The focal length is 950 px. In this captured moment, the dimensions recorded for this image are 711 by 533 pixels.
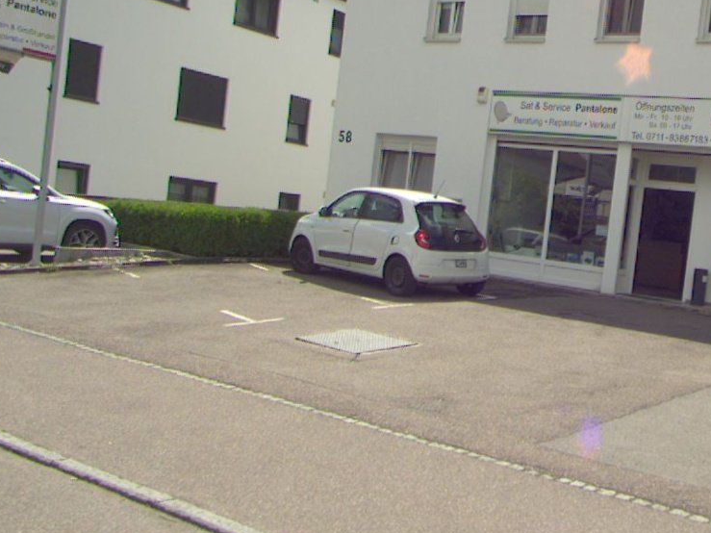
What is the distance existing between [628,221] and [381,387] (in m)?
10.5

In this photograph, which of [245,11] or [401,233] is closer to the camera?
[401,233]

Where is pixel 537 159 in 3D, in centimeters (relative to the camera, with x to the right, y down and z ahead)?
(392, -226, 2037)

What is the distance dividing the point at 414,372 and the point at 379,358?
0.69 m

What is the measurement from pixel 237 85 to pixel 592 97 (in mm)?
12909

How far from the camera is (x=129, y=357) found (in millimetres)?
9622

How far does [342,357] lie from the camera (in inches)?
388

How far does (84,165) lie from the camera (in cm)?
2493

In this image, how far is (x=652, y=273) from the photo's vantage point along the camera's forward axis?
868 inches

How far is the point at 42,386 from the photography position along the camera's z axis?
26.7 feet

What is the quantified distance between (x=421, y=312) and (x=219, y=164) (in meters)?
15.5

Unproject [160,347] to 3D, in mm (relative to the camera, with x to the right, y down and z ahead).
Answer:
(-1873, 780, 10161)

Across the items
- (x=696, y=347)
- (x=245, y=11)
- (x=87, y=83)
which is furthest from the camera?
(x=245, y=11)

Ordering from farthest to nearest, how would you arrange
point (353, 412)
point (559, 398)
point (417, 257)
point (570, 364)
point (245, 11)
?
point (245, 11) → point (417, 257) → point (570, 364) → point (559, 398) → point (353, 412)

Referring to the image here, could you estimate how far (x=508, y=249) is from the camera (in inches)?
763

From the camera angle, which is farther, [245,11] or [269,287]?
[245,11]

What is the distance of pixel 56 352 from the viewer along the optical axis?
9.65 metres

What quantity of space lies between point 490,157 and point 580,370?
1013 cm

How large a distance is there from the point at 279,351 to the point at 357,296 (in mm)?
4529

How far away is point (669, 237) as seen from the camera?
24.6m

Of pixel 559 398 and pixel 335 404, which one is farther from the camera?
pixel 559 398

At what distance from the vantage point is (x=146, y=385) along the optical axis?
27.5 feet

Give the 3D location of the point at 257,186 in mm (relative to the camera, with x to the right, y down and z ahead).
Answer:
(-2675, -2220, 28717)
